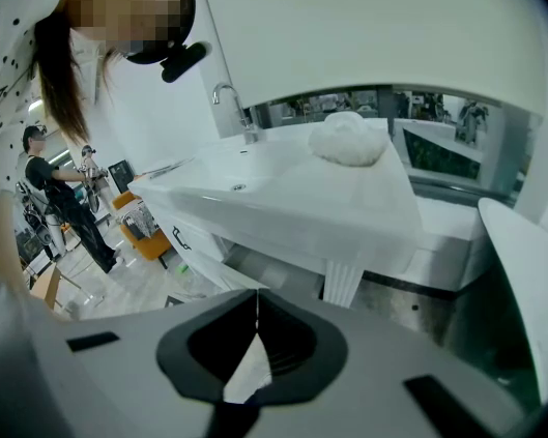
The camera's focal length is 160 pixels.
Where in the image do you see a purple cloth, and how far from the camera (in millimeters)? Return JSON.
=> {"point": null, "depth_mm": null}
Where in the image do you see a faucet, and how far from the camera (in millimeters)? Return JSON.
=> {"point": [251, 135], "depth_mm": 587}
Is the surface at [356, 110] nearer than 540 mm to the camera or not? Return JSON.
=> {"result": false}
